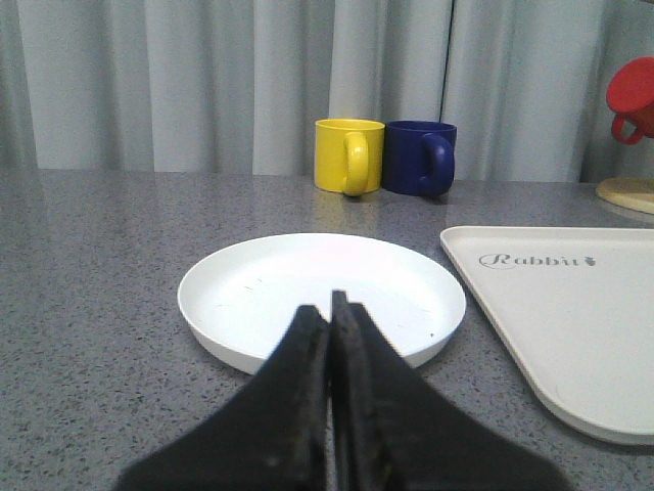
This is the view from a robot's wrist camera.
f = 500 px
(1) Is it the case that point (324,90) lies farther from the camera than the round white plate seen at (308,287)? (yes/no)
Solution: Yes
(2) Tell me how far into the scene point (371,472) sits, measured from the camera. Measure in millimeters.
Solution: 70 mm
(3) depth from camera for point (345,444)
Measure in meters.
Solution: 0.092 m
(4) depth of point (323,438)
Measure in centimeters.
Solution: 8.7 cm
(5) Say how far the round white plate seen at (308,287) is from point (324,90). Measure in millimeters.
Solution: 409 mm
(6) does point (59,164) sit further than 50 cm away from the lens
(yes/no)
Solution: Yes
